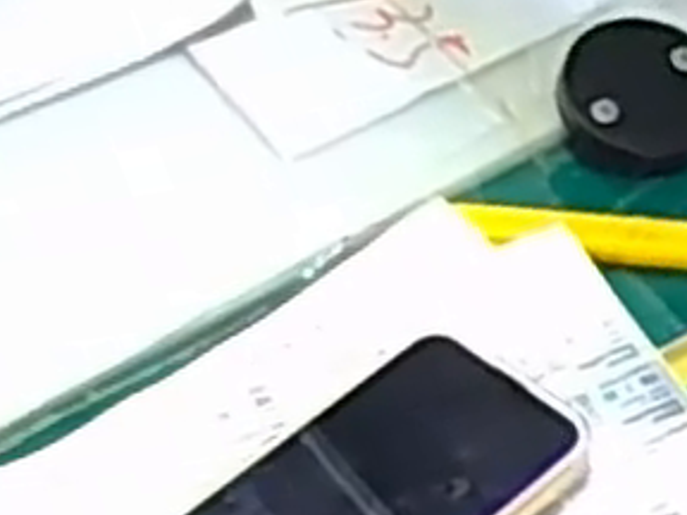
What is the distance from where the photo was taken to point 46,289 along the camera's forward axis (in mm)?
646

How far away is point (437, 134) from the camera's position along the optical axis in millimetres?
644

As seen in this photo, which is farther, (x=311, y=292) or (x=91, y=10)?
(x=91, y=10)

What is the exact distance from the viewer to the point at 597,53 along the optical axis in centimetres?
64.1

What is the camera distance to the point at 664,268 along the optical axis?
589 millimetres

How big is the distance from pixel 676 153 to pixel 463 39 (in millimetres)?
95

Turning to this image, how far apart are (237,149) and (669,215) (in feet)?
0.525

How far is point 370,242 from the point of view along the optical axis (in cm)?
59.3

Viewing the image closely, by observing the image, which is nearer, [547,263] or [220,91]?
[547,263]

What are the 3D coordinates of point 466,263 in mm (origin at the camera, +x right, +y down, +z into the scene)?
(41, 2, 592)

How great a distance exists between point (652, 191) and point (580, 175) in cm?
2.6

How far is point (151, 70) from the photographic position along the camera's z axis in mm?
669

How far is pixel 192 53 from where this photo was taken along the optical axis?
0.675 metres

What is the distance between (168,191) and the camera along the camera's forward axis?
2.139 ft

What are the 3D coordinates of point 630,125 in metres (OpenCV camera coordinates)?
(0.101, -0.047, 0.620)

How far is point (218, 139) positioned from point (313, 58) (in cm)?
5.3

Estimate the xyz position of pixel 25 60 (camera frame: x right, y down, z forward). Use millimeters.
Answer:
(-121, -75, 675)

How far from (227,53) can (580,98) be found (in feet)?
0.463

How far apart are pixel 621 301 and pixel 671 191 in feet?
0.195

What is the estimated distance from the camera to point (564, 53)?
2.160 ft
